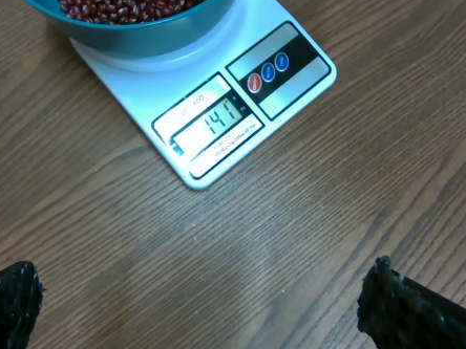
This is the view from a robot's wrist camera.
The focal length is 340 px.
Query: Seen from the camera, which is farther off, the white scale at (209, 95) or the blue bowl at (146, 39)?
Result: The white scale.
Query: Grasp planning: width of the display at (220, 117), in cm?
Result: 2.1 cm.
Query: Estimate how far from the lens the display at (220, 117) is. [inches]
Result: 10.2 in.
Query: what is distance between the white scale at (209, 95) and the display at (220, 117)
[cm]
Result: 1.9 cm.
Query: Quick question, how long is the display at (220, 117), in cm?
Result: 5.0 cm.
